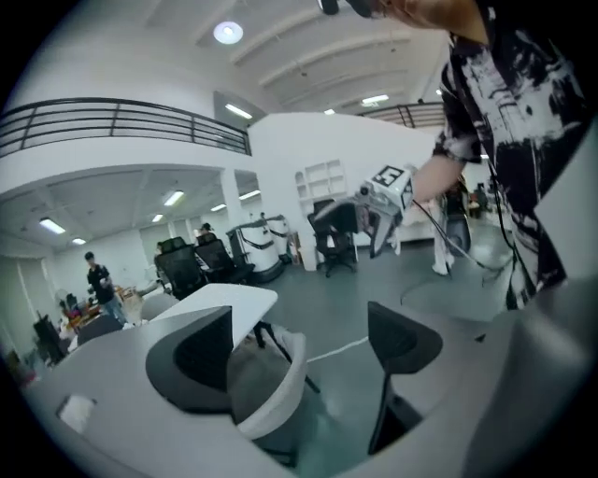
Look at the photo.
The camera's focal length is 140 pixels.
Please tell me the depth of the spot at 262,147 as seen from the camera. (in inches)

122

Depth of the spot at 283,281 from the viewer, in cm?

230

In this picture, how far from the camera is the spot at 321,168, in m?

2.65

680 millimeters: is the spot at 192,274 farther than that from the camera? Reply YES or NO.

YES

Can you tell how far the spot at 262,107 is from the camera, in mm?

3964

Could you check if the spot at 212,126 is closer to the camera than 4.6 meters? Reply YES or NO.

YES

